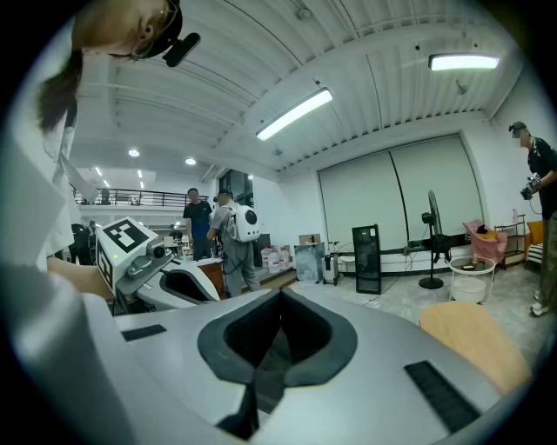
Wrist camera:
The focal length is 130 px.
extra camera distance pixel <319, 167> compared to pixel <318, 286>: 2.6 ft
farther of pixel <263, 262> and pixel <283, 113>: pixel <263, 262>
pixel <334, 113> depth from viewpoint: 5.8 ft
